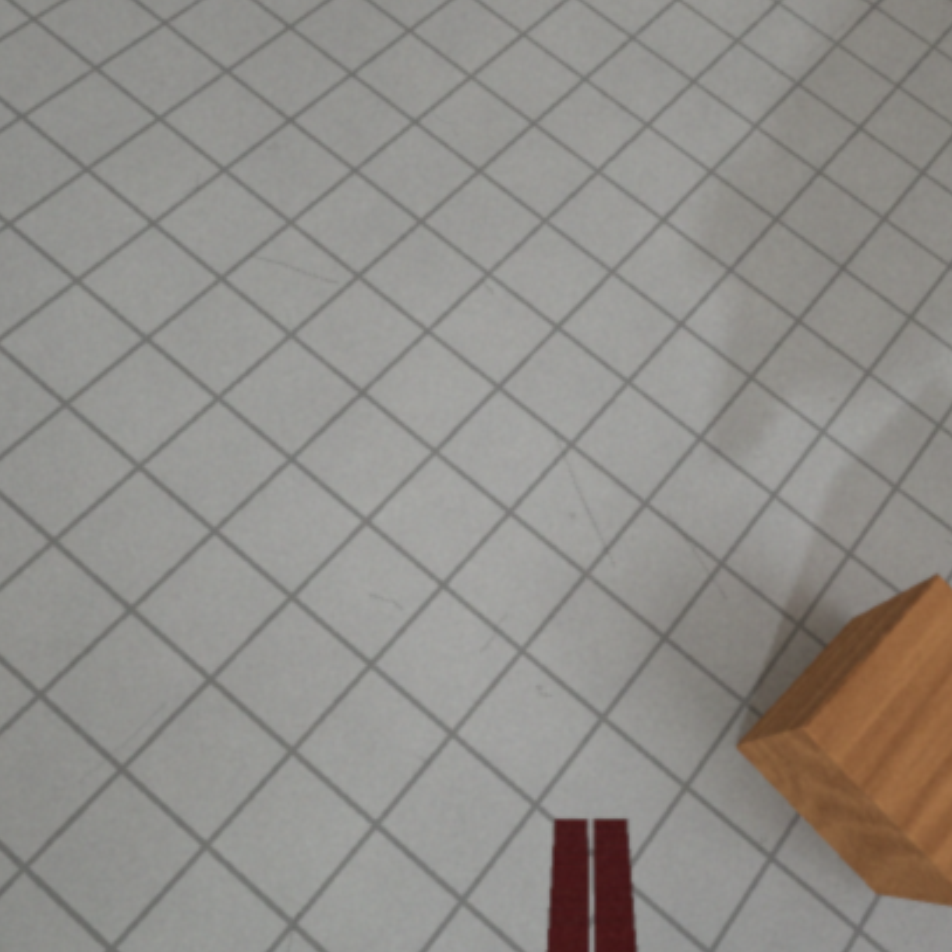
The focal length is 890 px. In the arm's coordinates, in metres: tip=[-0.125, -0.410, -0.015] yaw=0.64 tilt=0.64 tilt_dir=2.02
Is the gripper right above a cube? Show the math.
Cube: at (922, 747)
Going straight down, the gripper lands at: (547, 854)
Gap right in the image ≈ 0.069 m
Gap up in the image ≈ 0.019 m
Image right, in the arm's axes = (cos(yaw), sin(yaw)) = (cos(0.64), sin(0.64)) = (0.802, 0.597)
Image up, in the arm's axes = (-sin(yaw), cos(yaw)) = (-0.597, 0.802)
Move = gap right * image right + gap up * image up = 0.069 * (0.802, 0.597) + 0.019 * (-0.597, 0.802) = (0.044, 0.056) m
Goal = tip + move = (-0.125, -0.410) + (0.044, 0.056) = (-0.081, -0.354) m
Length of the move = sqrt(0.044^2 + 0.056^2) = 0.071 m
Lined up (within 0.02 m)? 0.071 >= 0.02, so no
